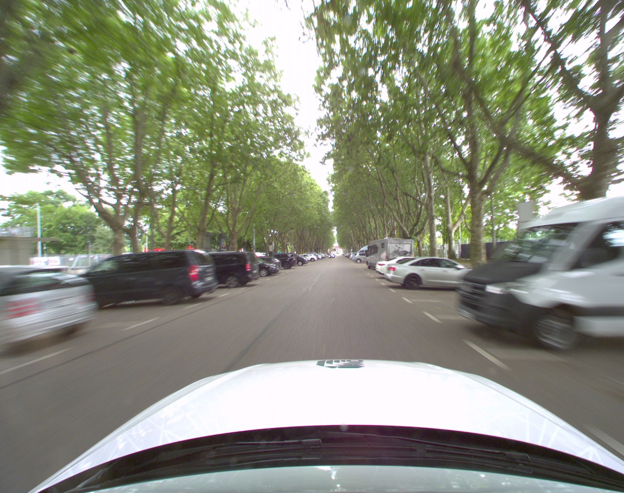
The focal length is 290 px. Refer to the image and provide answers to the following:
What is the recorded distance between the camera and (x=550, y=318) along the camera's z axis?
426cm

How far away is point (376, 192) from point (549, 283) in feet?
118

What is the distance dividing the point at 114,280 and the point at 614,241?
1320cm

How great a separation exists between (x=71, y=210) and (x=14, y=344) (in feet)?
248

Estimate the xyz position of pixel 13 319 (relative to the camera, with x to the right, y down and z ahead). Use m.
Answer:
(-5.05, 1.24, 5.33)

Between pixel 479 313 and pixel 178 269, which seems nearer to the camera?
pixel 479 313

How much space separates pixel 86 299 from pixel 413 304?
26.5ft

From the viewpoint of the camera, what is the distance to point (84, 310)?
647 cm

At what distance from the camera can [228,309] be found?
859 cm

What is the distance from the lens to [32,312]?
553 centimetres

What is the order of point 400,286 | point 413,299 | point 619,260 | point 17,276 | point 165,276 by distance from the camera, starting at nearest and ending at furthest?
1. point 619,260
2. point 17,276
3. point 413,299
4. point 165,276
5. point 400,286

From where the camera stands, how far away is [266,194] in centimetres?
4466

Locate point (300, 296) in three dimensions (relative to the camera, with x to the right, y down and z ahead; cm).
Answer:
(-35, 180, 1043)

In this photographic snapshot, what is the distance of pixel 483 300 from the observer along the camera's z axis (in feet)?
15.5

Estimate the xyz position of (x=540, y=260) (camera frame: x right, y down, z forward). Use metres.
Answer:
(3.78, 0.24, 4.40)

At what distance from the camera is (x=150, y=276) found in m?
10.3

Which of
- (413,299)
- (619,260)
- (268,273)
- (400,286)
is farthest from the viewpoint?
(268,273)

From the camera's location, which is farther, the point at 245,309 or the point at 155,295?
the point at 155,295

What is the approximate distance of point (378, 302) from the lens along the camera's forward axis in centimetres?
876

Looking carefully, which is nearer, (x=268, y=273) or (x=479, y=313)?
(x=479, y=313)

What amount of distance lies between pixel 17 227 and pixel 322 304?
8609 centimetres

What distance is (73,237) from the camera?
66.9 meters

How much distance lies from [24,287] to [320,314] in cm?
560
